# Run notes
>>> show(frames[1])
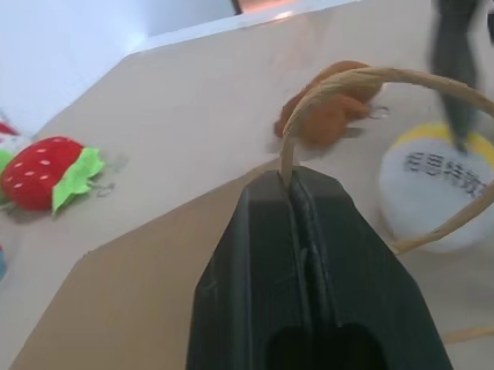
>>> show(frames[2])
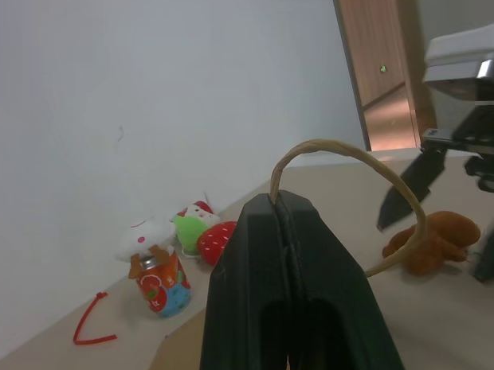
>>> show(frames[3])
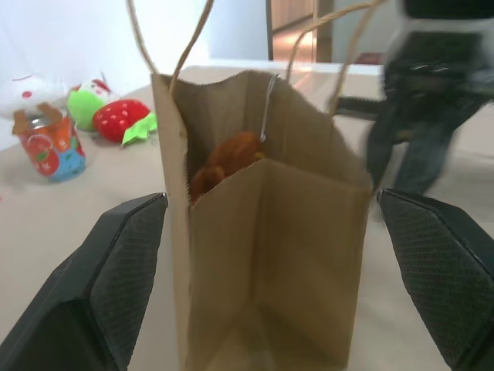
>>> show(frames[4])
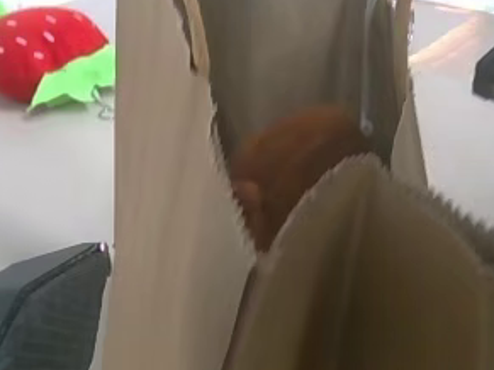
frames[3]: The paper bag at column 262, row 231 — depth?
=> 0.188 m.
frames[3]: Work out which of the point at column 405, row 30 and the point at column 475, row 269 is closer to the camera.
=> The point at column 475, row 269.
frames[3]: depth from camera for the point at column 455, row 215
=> 0.072 m.
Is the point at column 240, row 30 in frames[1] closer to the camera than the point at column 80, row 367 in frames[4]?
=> No.
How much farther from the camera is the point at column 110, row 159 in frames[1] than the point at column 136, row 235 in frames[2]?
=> 0.103 m.
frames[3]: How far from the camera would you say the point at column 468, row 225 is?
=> 0.069 m.
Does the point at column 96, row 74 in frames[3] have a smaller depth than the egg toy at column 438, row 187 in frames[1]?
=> No.
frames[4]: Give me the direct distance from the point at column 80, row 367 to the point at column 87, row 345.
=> 0.004 m.
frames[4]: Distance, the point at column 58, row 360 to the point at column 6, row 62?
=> 0.422 m.
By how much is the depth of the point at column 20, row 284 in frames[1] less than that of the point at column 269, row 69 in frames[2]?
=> 0.509 m.
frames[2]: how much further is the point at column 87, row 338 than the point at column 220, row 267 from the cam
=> 0.382 m.
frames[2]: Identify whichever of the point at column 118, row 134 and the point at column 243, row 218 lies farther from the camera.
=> The point at column 118, row 134.
